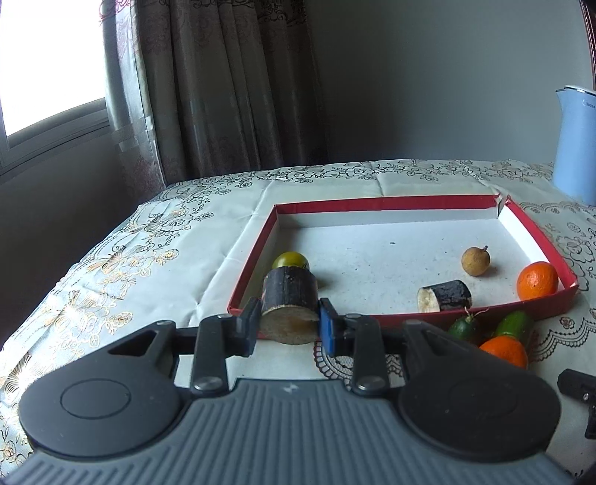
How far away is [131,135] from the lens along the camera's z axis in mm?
616

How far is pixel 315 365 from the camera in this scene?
183mm

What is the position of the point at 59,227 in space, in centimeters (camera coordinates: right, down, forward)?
(-63.4, -2.3, 56.5)

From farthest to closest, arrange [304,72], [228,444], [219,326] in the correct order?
[304,72] → [219,326] → [228,444]

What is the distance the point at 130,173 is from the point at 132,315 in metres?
0.558

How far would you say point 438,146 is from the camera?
97.5 centimetres

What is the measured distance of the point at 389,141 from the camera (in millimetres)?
1088

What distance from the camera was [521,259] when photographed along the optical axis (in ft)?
0.748

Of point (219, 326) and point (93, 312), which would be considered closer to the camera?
point (219, 326)

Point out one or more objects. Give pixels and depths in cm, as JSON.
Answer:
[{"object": "cane chunk", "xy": [289, 298], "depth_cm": 13.1}, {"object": "red tray", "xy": [387, 203], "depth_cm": 32.5}]

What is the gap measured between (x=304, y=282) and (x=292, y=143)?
1072mm

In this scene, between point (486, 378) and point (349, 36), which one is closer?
point (486, 378)

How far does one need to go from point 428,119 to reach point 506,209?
0.837 meters

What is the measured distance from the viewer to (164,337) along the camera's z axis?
8.2cm

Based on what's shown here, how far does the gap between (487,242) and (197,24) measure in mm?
851

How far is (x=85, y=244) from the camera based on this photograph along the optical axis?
0.636 meters

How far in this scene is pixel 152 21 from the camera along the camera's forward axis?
18.86 inches

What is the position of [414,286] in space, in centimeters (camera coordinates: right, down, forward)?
(11.3, 4.6, 23.3)
